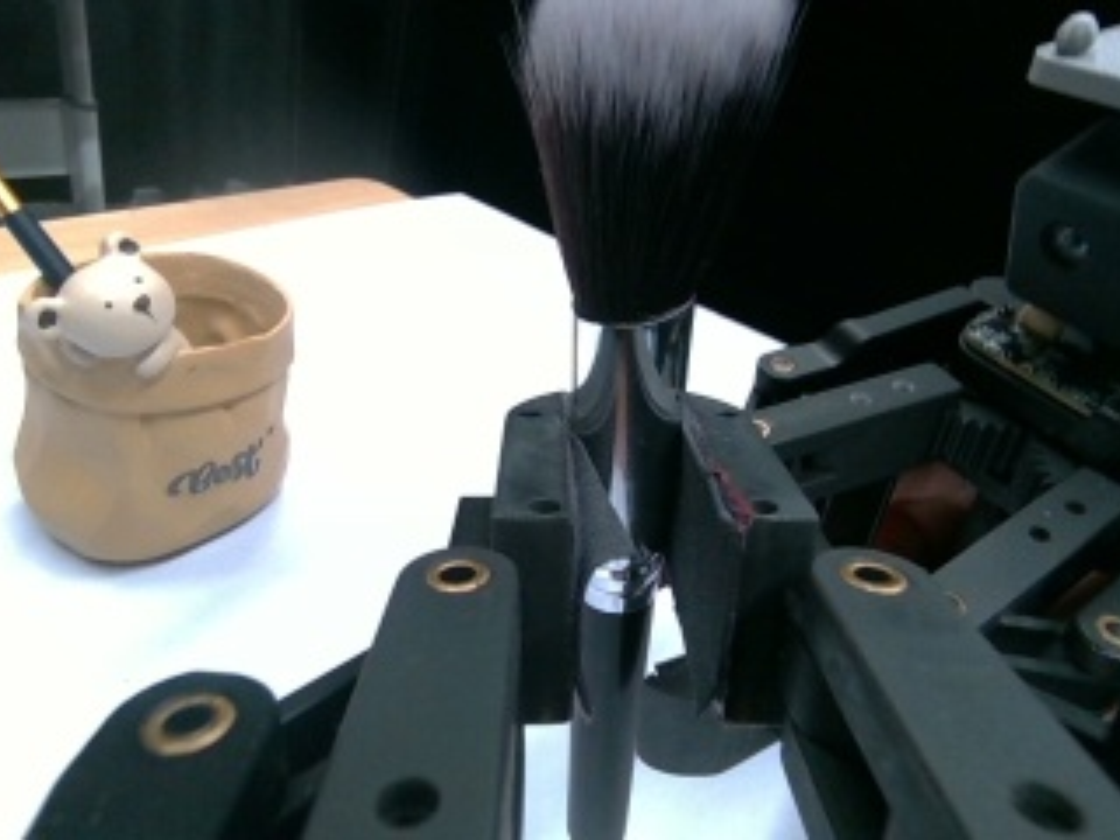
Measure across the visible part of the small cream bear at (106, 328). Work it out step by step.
Physical size ≈ 3.2 cm
Edges: (71, 359), (164, 279)
Size in pixels = √((164 − 71)² + (359 − 279)²) = 123 px
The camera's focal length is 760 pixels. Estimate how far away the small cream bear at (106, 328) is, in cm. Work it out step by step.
Distance from the camera = focal length × physical size ÷ size in pixels = 760 × 3.2 ÷ 123 = 19.8 cm
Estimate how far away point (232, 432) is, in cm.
23.8
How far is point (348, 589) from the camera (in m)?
0.258
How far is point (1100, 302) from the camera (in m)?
0.132
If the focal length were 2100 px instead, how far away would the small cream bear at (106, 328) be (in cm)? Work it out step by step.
Distance from the camera = focal length × physical size ÷ size in pixels = 2100 × 3.2 ÷ 123 = 54.6 cm
